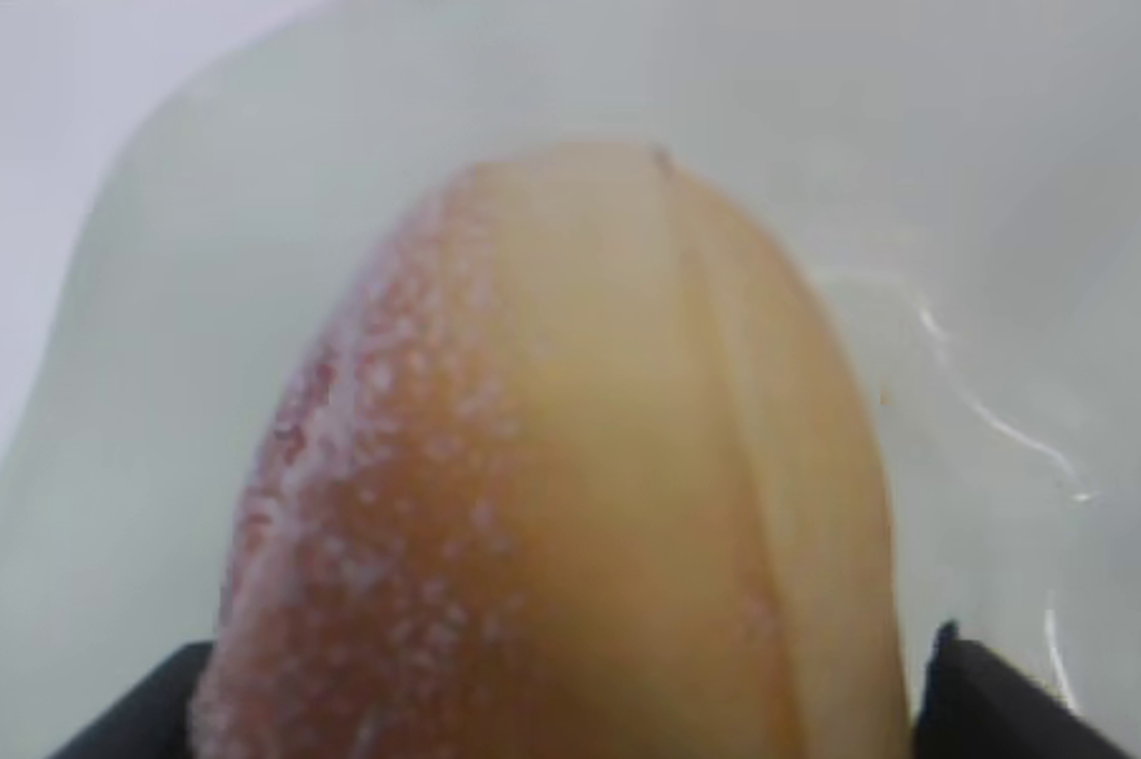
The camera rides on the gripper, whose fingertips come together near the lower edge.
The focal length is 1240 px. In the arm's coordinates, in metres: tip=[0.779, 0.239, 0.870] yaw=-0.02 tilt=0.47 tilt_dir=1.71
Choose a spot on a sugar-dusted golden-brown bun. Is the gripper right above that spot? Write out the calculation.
Sugar-dusted golden-brown bun: pixel (570, 621)
Where the gripper would land: (582, 730)
Gap right in the image ~ 0.002 m
Gap up in the image ~ 0.013 m
Image right, in the arm's axes = (cos(yaw), sin(yaw)) = (cos(-0.02), sin(-0.02)) = (1.000, -0.020)
Image up, in the arm's axes = (-sin(yaw), cos(yaw)) = (0.020, 1.000)
Move = gap right * image right + gap up * image up = 0.002 * (1.000, -0.020) + 0.013 * (0.020, 1.000) = (0.002, 0.013) m
New position = tip + move = (0.779, 0.239) + (0.002, 0.013) = (0.781, 0.252) m
Length of the move = sqrt(0.002**2 + 0.013**2) = 0.013 m
Lined up (within 0.02 m)? 0.013 < 0.02, so yes
